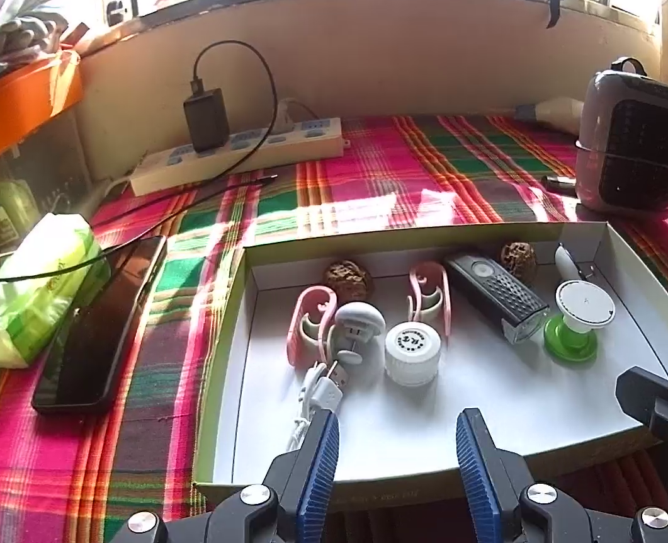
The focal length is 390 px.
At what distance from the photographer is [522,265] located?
0.204 m

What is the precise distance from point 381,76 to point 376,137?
0.109 meters

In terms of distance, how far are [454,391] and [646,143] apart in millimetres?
264

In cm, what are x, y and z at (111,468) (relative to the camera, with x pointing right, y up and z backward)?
(-12.4, -9.7, -16.2)

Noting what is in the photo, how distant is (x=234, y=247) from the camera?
0.980ft

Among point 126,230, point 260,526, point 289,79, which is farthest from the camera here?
point 289,79

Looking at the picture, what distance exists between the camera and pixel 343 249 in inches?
9.15

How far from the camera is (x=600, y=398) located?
155 mm

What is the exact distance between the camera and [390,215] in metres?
0.305

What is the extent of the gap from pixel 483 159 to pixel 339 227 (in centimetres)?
20.3

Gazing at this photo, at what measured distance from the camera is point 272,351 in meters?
0.208

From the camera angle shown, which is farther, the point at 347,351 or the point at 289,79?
the point at 289,79

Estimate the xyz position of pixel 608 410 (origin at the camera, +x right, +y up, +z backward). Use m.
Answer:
(0.135, -0.067, -0.148)

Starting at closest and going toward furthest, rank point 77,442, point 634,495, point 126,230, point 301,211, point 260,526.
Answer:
point 260,526 < point 634,495 < point 77,442 < point 301,211 < point 126,230

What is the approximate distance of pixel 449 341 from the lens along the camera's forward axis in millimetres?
198

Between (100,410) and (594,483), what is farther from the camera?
(100,410)

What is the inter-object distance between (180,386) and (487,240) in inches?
7.94

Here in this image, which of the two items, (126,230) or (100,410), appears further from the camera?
(126,230)

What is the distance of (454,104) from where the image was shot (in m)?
0.514

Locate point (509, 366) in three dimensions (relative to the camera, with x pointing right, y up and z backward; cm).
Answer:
(9.0, -4.8, -18.0)

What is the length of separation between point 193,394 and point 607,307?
0.735ft

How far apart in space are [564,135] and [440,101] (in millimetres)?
183

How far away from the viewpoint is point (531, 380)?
17.1cm
